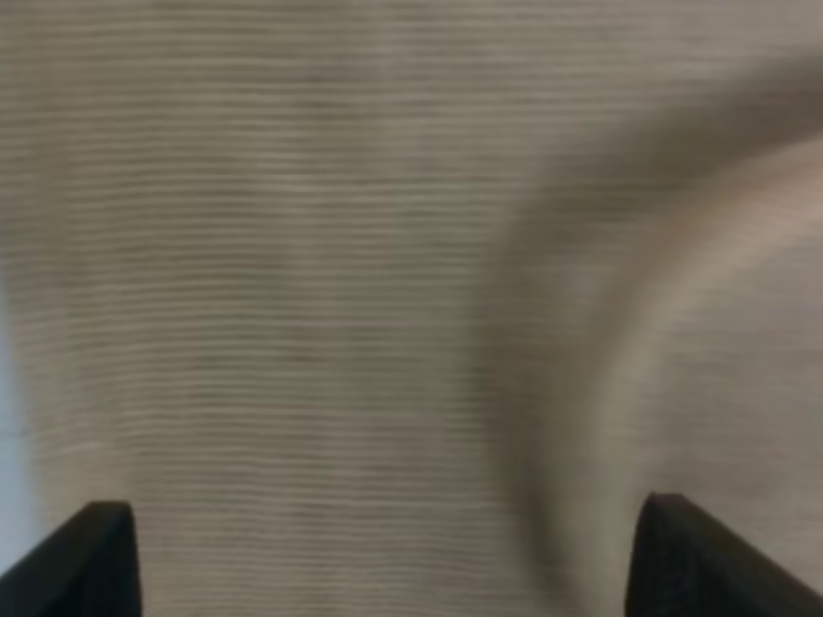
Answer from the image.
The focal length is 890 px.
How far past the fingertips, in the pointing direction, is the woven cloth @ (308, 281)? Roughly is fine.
2 inches
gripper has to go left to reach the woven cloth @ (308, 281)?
yes
